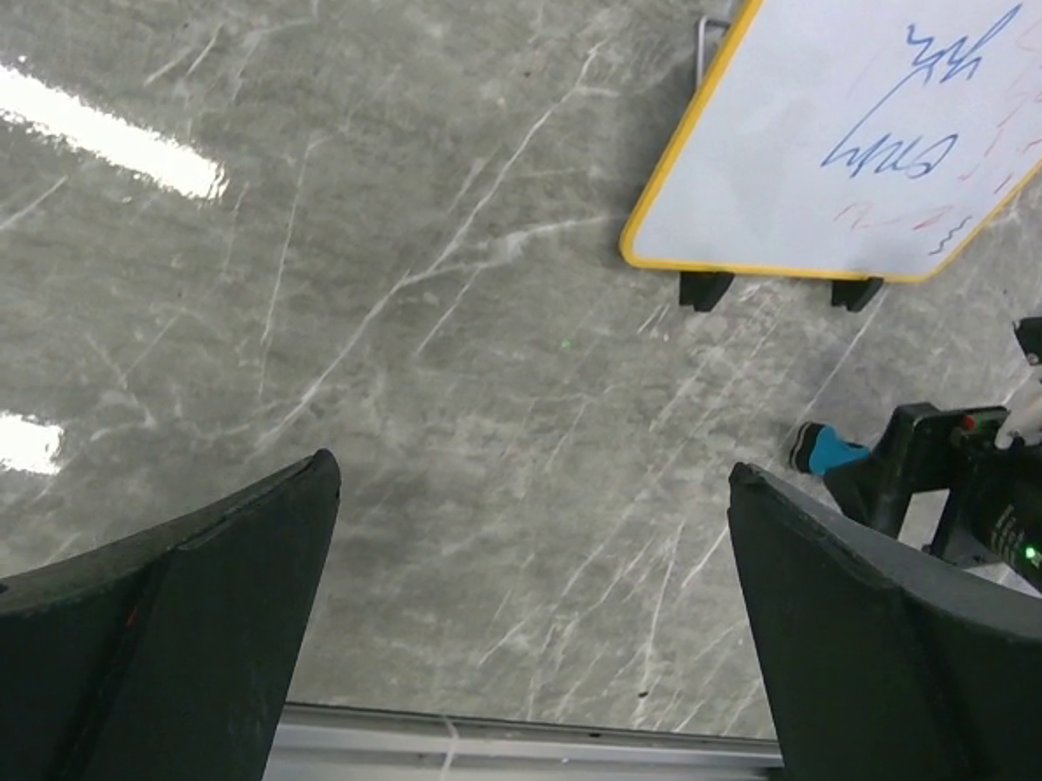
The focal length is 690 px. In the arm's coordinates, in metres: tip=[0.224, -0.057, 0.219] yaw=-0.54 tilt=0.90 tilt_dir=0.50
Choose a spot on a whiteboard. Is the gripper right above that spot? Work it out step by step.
Whiteboard: at (878, 105)
Where the gripper would land: (308, 375)
Error right in the image ≈ 0.271 m
Error up in the image ≈ 0.139 m
Image right, in the arm's axes = (cos(yaw), sin(yaw)) = (cos(-0.54), sin(-0.54)) = (0.858, -0.514)
Image up, in the arm's axes = (-sin(yaw), cos(yaw)) = (0.514, 0.858)
Move = error right * image right + error up * image up = 0.271 * (0.858, -0.514) + 0.139 * (0.514, 0.858) = (0.304, -0.020) m
Target = tip + move = (0.224, -0.057) + (0.304, -0.020) = (0.528, -0.077) m
Length of the move = sqrt(0.304^2 + (-0.020)^2) = 0.305 m
Lined up (within 0.02 m)? 0.305 >= 0.02, so no
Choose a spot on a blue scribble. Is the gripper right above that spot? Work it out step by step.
Blue scribble: at (913, 158)
Where the gripper would land: (308, 375)
Error right in the image ≈ 0.328 m
Error up in the image ≈ 0.121 m
Image right, in the arm's axes = (cos(yaw), sin(yaw)) = (cos(-0.54), sin(-0.54)) = (0.858, -0.514)
Image up, in the arm's axes = (-sin(yaw), cos(yaw)) = (0.514, 0.858)
Move = error right * image right + error up * image up = 0.328 * (0.858, -0.514) + 0.121 * (0.514, 0.858) = (0.344, -0.065) m
Target = tip + move = (0.224, -0.057) + (0.344, -0.065) = (0.568, -0.122) m
Length of the move = sqrt(0.344^2 + (-0.065)^2) = 0.350 m
Lined up (within 0.02 m)? 0.350 >= 0.02, so no
